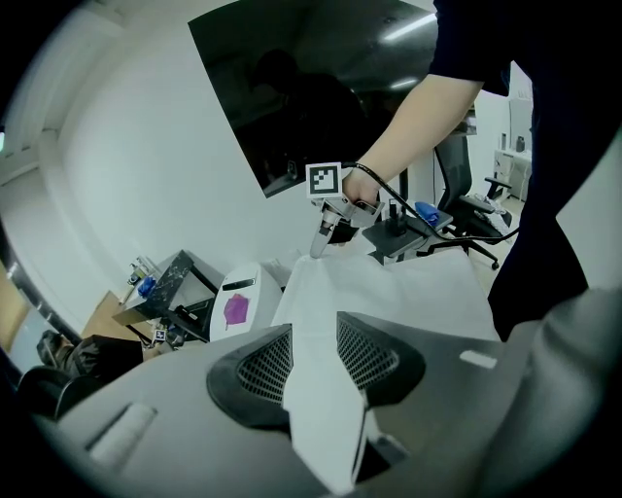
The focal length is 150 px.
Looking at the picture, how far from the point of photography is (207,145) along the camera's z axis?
624mm

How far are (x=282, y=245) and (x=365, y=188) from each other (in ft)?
2.879

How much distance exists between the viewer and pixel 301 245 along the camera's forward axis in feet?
3.631

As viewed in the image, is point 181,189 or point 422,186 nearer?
point 181,189

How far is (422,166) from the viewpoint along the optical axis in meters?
0.909

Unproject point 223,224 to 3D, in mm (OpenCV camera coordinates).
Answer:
(-610, -137, 898)

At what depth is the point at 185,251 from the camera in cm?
93.6

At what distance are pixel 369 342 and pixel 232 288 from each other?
105.9 centimetres

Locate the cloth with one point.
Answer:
(315, 389)

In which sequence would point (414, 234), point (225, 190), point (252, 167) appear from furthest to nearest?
point (225, 190) → point (414, 234) → point (252, 167)

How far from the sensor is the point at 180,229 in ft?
2.756

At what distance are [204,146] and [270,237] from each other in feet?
2.348

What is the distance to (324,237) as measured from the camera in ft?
0.944

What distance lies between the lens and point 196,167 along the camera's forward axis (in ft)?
2.205

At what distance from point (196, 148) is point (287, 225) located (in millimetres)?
742

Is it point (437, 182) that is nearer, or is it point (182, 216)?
point (182, 216)

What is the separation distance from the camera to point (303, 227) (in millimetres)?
1025

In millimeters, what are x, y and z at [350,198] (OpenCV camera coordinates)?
(72, -88, 273)
